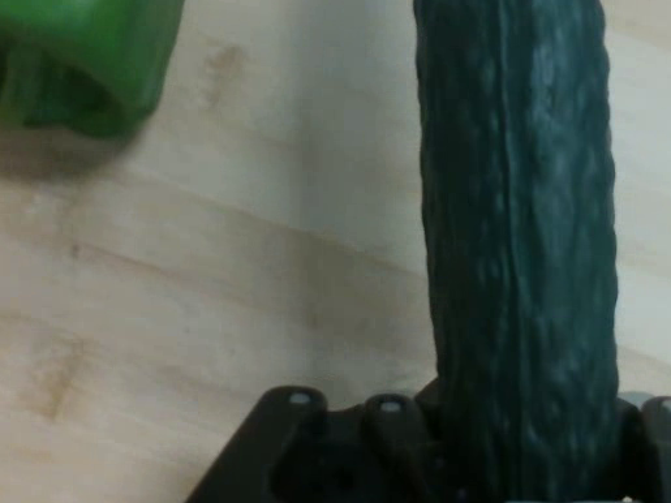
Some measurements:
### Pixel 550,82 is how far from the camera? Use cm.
approx. 11.8 centimetres

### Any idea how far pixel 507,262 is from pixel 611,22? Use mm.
approx. 157 millimetres

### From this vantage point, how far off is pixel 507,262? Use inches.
approx. 4.7 inches

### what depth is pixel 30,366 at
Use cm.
approx. 21.8 centimetres

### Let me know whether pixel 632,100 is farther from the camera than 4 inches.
yes

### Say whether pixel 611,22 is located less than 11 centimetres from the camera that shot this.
no

